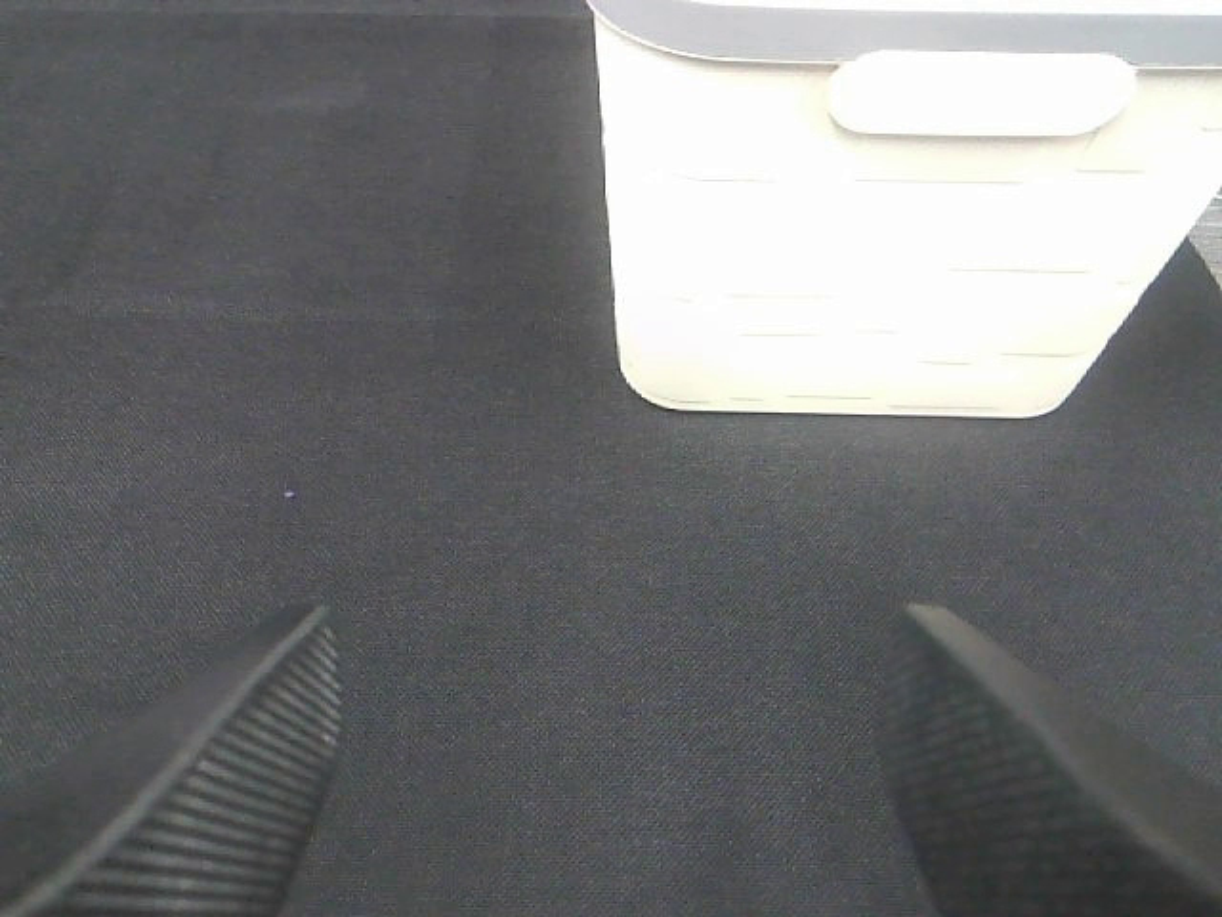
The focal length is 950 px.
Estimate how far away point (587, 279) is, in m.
0.510
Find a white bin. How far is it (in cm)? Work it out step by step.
Location: (898, 230)
Endpoints: (608, 209), (1203, 209)
Size in pixels = 1203 - 608 = 595 px
Actual size ≈ 21.0 cm
Distance from the camera = focal length * actual size / size in pixels = 950 * 21.0 / 595 = 33.5 cm
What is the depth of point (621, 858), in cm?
33.0
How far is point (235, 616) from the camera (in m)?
0.387
